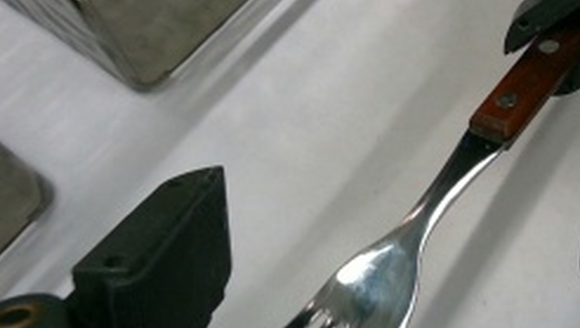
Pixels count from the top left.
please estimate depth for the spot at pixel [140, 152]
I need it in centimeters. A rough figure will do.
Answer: ~21 centimetres
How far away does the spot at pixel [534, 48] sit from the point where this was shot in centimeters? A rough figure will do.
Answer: ~15 centimetres
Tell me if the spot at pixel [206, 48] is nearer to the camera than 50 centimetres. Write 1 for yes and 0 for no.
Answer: 1
